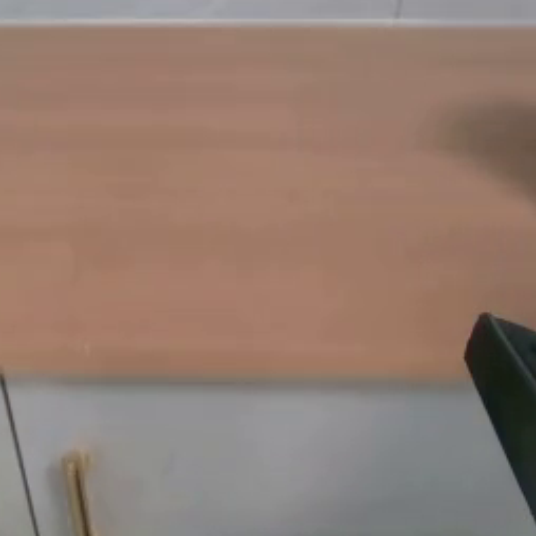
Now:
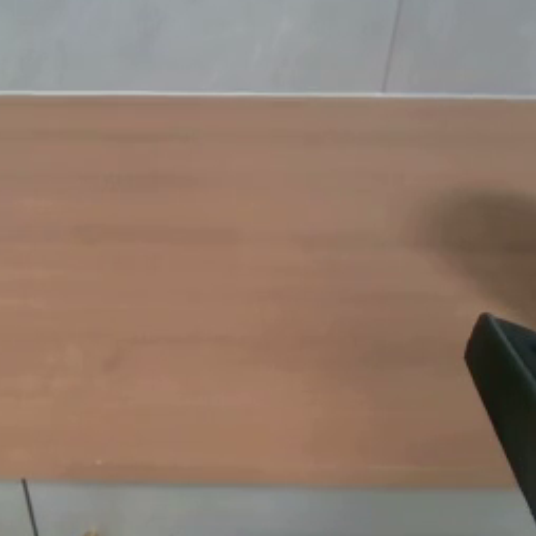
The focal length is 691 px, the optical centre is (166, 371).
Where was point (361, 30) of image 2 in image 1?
out of view
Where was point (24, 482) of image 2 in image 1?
[2, 379]
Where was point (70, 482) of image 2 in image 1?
[54, 372]
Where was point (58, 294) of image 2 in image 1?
[45, 195]
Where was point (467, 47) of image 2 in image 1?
out of view
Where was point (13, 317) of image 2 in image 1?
out of view
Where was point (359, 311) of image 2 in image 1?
[379, 208]
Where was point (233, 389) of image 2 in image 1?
[240, 280]
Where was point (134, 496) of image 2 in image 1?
[127, 393]
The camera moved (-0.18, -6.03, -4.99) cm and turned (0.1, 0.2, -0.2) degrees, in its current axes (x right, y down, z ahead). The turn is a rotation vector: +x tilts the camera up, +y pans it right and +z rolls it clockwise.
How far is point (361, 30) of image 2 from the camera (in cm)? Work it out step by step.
In image 1: out of view, so can't triangulate
Depth by eye ≈ 78.5 cm
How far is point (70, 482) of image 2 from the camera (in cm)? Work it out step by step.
In image 1: (54, 372)
Lens distortion: small
With the camera's turn undone = (54, 372) rotated by (-0.1, -0.2, 0.2) degrees = (52, 373)
Shift in y = 373 - 482 = -109 px
Pixels from centre = 373 - 371 = 2 px
Depth = (focal length * move down - pixels from centre * move ahead) / shift = (691 * (-6.03) - 2 * (-4.99)) / (-109) = (-4166.73 - (-9.98)) / (-109) = -4156.75 / (-109) = 38.1 cm
